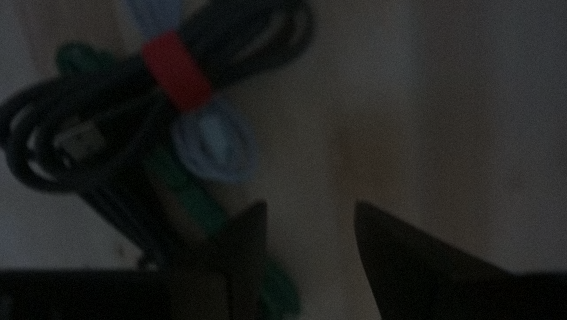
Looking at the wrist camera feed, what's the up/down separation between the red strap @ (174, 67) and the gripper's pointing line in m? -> Up: 0.051 m.
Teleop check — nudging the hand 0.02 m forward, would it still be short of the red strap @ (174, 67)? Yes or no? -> No.
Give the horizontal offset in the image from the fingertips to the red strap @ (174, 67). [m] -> Left: 0.048 m.
